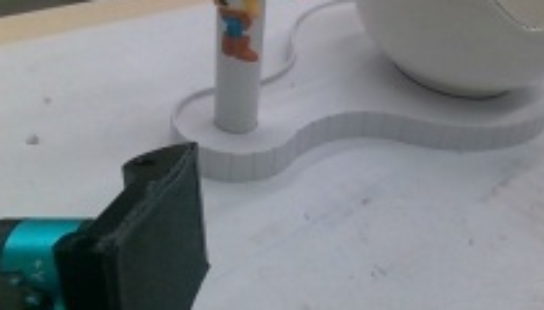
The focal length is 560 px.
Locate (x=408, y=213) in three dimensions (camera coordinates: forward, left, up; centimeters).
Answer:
(24.4, -6.1, -2.6)

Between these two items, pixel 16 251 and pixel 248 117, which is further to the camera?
pixel 248 117

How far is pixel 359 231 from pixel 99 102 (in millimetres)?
149

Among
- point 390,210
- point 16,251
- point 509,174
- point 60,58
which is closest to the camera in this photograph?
point 16,251

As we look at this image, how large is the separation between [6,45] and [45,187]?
0.130 metres

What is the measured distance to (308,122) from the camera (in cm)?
26.9

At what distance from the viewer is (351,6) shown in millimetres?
399

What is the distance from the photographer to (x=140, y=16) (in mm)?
393

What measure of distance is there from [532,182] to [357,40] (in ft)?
0.468

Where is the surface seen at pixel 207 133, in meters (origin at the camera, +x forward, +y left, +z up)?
(0.257, 0.028, 0.010)

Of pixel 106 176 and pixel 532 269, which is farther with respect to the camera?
pixel 106 176

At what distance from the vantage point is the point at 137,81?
313mm

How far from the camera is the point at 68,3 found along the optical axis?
189.4 cm

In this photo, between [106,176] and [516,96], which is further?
[516,96]

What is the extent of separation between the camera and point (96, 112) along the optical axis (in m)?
0.286

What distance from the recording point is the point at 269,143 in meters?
0.254

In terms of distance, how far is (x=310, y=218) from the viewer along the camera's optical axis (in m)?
0.236

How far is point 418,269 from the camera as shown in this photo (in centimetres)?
21.7

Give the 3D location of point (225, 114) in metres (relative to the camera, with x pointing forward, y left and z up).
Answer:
(0.257, 0.020, 0.018)

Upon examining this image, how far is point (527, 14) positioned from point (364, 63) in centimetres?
10.4

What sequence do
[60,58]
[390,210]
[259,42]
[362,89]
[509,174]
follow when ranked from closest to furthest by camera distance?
[259,42] < [390,210] < [509,174] < [362,89] < [60,58]
